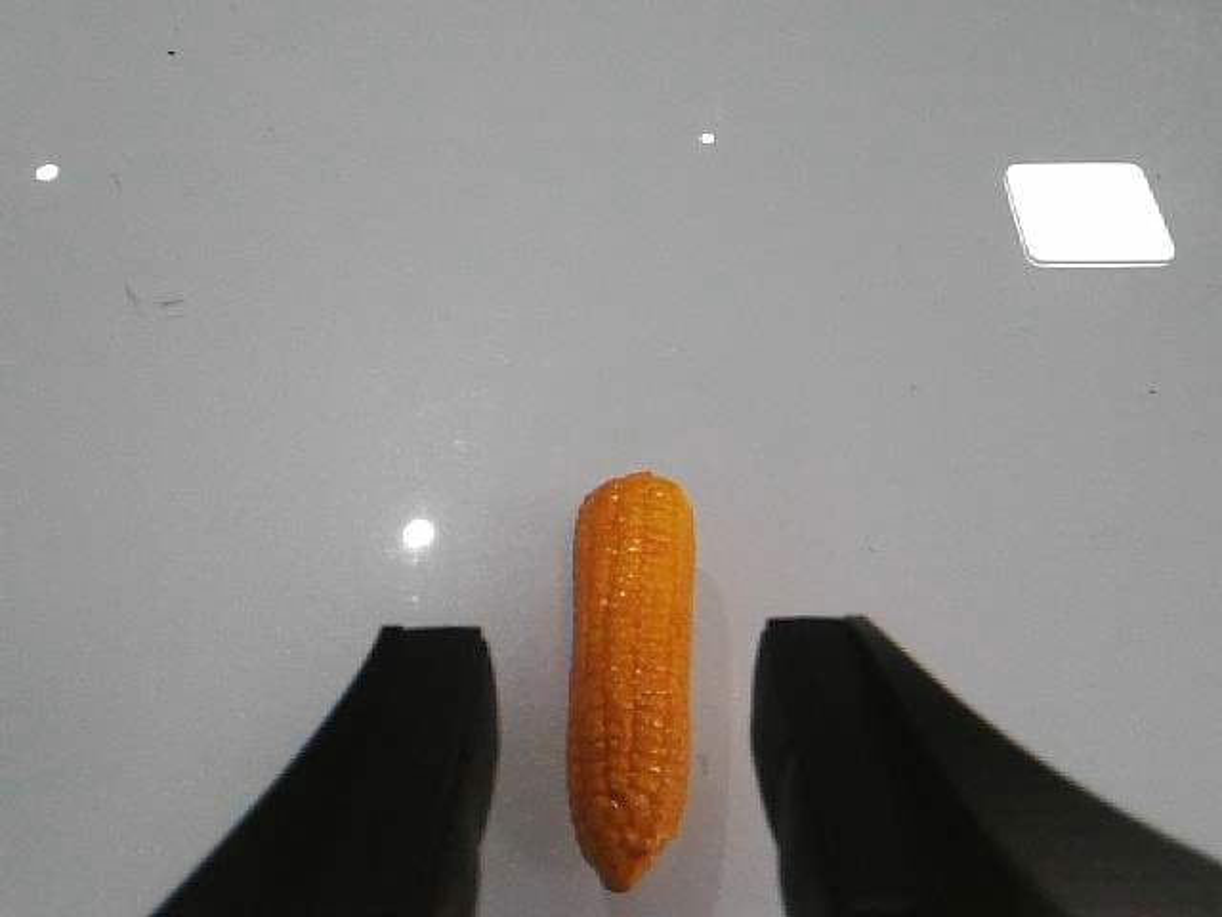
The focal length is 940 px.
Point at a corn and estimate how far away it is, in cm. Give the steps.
Position in the image: (634, 549)
Edges: (571, 680), (687, 683)
Apparent size = sqrt((687 - 571)^2 + (683 - 680)^2) = 116 px
Real size ≈ 3.7 cm
Distance from the camera = focal length * real size / apparent size = 940 * 3.7 / 116 = 30.0 cm
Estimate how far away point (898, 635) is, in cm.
34.3
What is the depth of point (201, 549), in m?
0.38
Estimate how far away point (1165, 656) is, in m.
0.33
